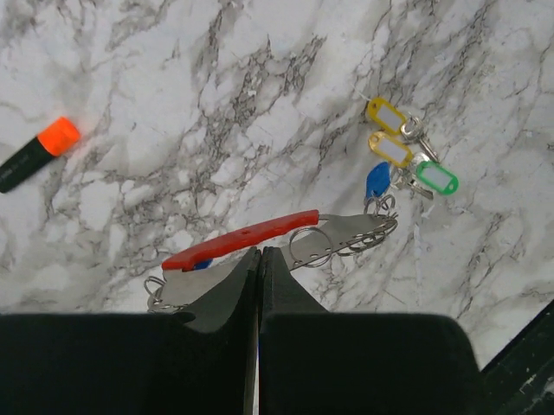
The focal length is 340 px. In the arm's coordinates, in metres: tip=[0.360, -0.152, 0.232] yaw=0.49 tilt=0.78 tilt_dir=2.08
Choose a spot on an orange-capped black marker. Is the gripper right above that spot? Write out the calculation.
Orange-capped black marker: pixel (61, 136)
Spot straight below the gripper: (274, 210)
Gap right in the image ~ -0.214 m
Gap up in the image ~ 0.078 m
Image right, in the arm's axes = (cos(yaw), sin(yaw)) = (cos(0.49), sin(0.49)) = (0.882, 0.471)
Image up, in the arm's axes = (-sin(yaw), cos(yaw)) = (-0.471, 0.882)
Move = gap right * image right + gap up * image up = -0.214 * (0.882, 0.471) + 0.078 * (-0.471, 0.882) = (-0.225, -0.032) m
Goal = tip + move = (0.360, -0.152) + (-0.225, -0.032) = (0.135, -0.184) m
Distance to move = sqrt((-0.225)**2 + (-0.032)**2) = 0.227 m
Lined up (within 0.02 m)? 0.227 >= 0.02, so no
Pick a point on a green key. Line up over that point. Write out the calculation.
Green key: pixel (435, 176)
Spot straight below the gripper: (274, 210)
Gap right in the image ~ 0.168 m
Gap up in the image ~ 0.036 m
Image right, in the arm's axes = (cos(yaw), sin(yaw)) = (cos(0.49), sin(0.49)) = (0.882, 0.471)
Image up, in the arm's axes = (-sin(yaw), cos(yaw)) = (-0.471, 0.882)
Move = gap right * image right + gap up * image up = 0.168 * (0.882, 0.471) + 0.036 * (-0.471, 0.882) = (0.131, 0.111) m
Goal = tip + move = (0.360, -0.152) + (0.131, 0.111) = (0.491, -0.041) m
Distance to move = sqrt(0.131**2 + 0.111**2) = 0.172 m
Lined up to begin with (within 0.02 m)? 0.172 >= 0.02, so no
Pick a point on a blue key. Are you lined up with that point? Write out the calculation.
Blue key: pixel (377, 181)
Spot straight below the gripper: (274, 210)
Gap right in the image ~ 0.108 m
Gap up in the image ~ 0.031 m
Image right, in the arm's axes = (cos(yaw), sin(yaw)) = (cos(0.49), sin(0.49)) = (0.882, 0.471)
Image up, in the arm's axes = (-sin(yaw), cos(yaw)) = (-0.471, 0.882)
Move = gap right * image right + gap up * image up = 0.108 * (0.882, 0.471) + 0.031 * (-0.471, 0.882) = (0.081, 0.078) m
Goal = tip + move = (0.360, -0.152) + (0.081, 0.078) = (0.441, -0.074) m
Distance to move = sqrt(0.081**2 + 0.078**2) = 0.112 m
Lined up (within 0.02 m)? 0.112 >= 0.02, so no
